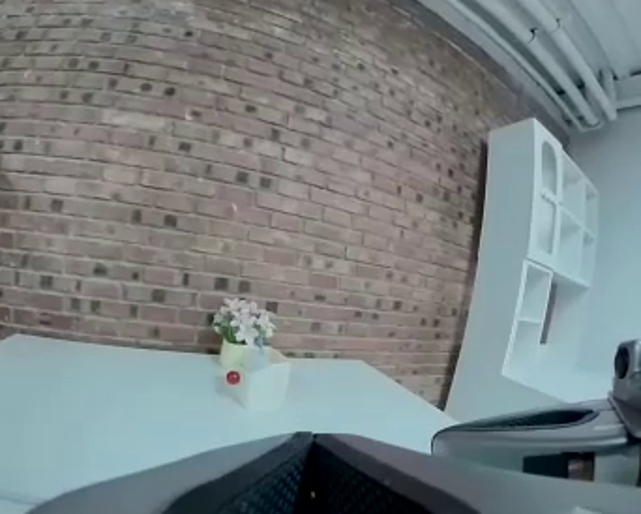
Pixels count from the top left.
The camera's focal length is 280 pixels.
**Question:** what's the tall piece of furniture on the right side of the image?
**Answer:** a white shelf unit

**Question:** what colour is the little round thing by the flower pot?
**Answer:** It's red.

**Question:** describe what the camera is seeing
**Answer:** A white table with a pot of flowers, a white box and a small red ball-like object stands against a brick wall, with a white shelf unit to the right and dark gripper parts along the bottom.

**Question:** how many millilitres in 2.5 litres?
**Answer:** 2.5 litres is 2500 millilitres.

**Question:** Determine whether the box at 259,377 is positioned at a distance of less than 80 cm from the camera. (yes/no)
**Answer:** Yes

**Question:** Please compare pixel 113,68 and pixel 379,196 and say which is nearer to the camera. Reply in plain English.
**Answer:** Pixel 113,68 is nearer the lens.

